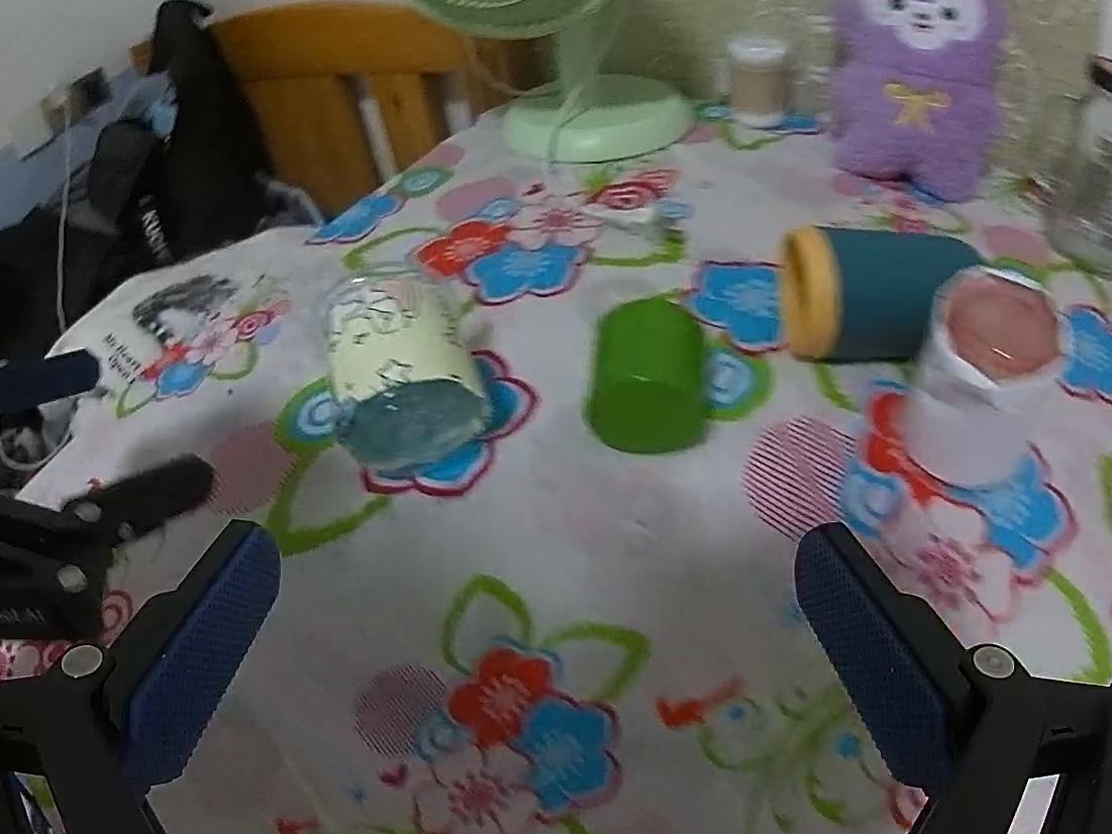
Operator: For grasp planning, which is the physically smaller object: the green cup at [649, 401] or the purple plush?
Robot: The green cup
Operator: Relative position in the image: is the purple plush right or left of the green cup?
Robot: Right
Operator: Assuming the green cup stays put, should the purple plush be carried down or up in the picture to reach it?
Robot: Down
